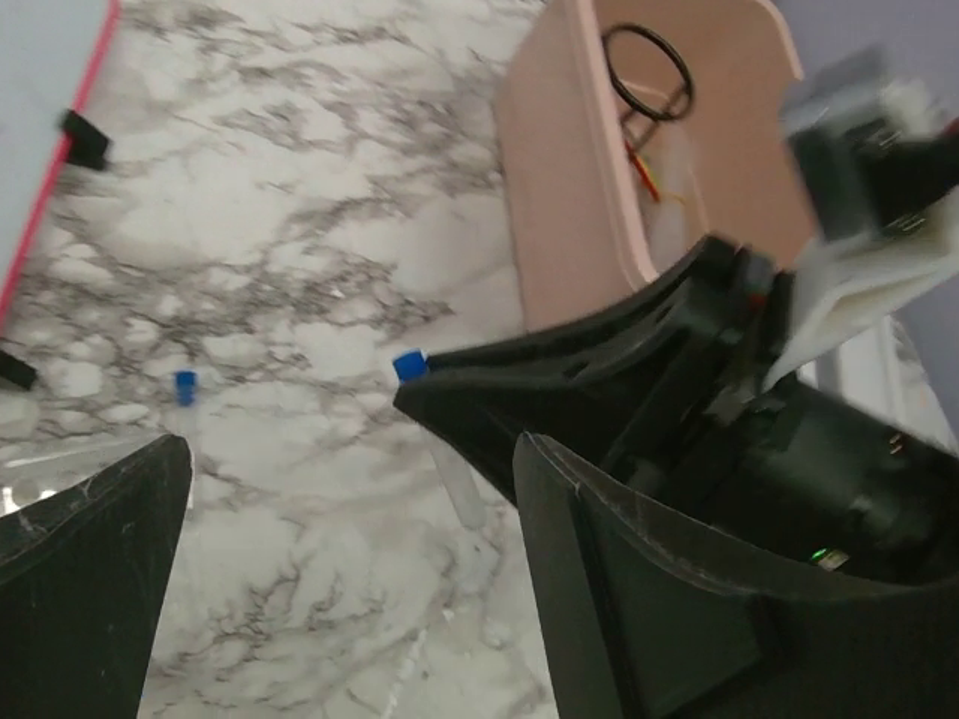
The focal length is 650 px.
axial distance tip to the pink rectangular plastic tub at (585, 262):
0.24 m.
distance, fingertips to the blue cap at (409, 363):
0.11 m.
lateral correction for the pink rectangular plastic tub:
Right.
